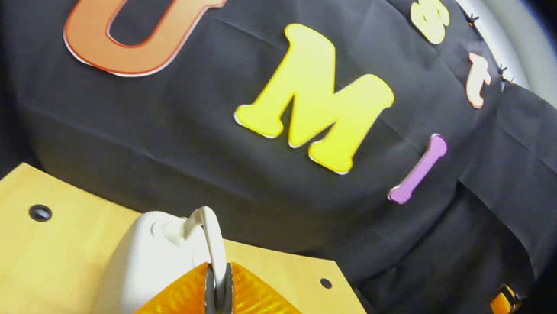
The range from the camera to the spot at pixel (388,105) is 23.0 in.
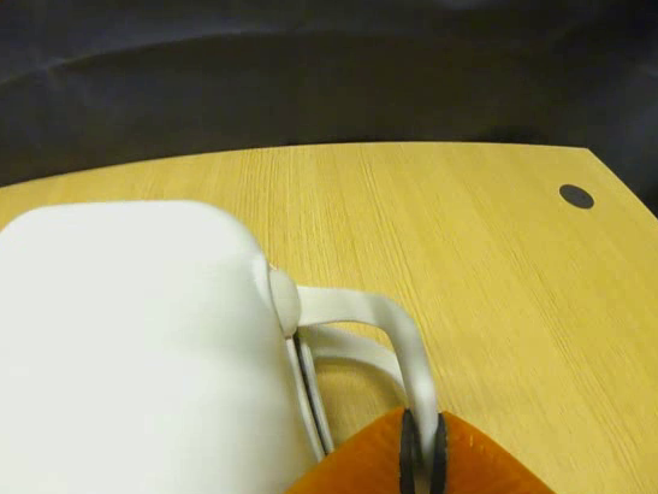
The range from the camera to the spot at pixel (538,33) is 13.2 in.
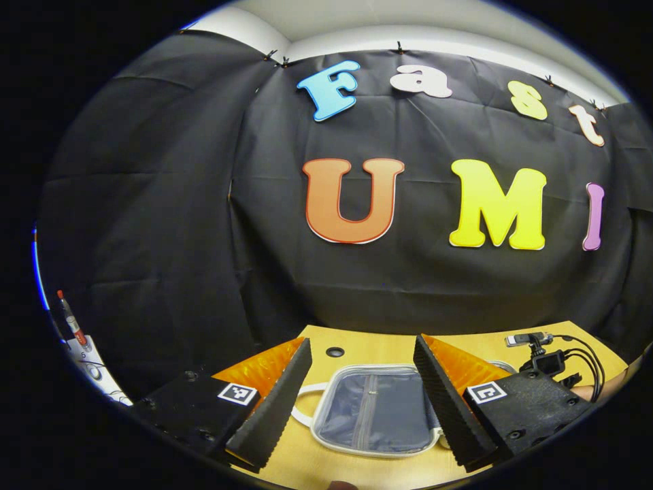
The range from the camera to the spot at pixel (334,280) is 24.1 in.
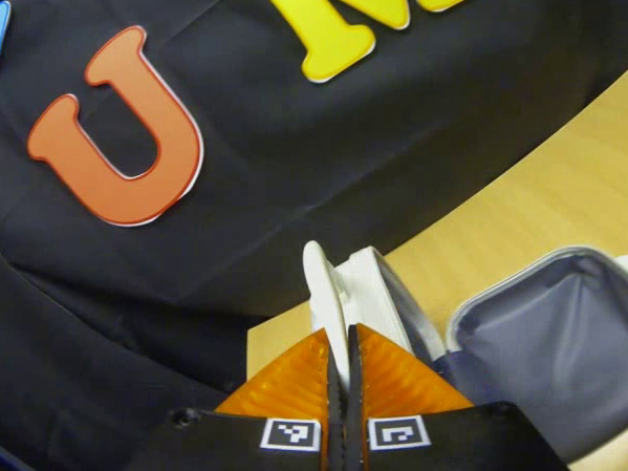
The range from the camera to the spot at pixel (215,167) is 17.6 in.
